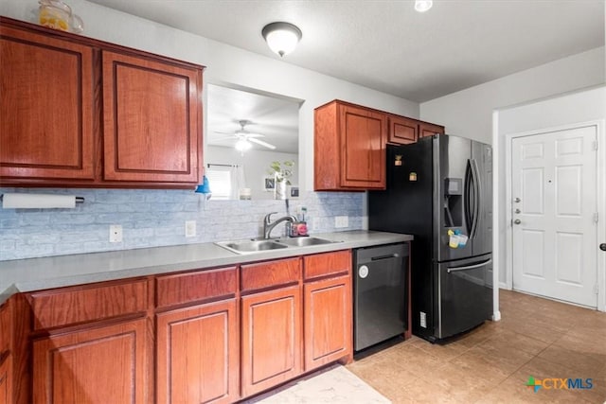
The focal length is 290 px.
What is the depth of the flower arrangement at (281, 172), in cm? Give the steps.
Edge pixels: (268, 172), (294, 172)
True span ~ 23.7 cm
Span in the image = 294 - 268 = 26 px
Distance from the camera = focal length * true span / span in the image = 290 * 23.7 / 26 = 264.3 cm
